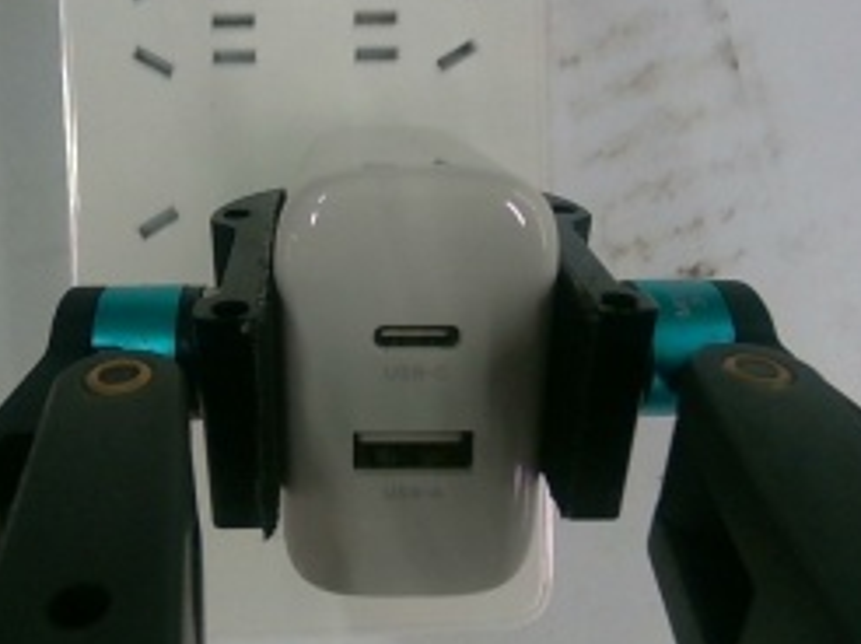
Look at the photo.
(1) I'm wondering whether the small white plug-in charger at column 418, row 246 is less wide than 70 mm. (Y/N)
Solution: Y
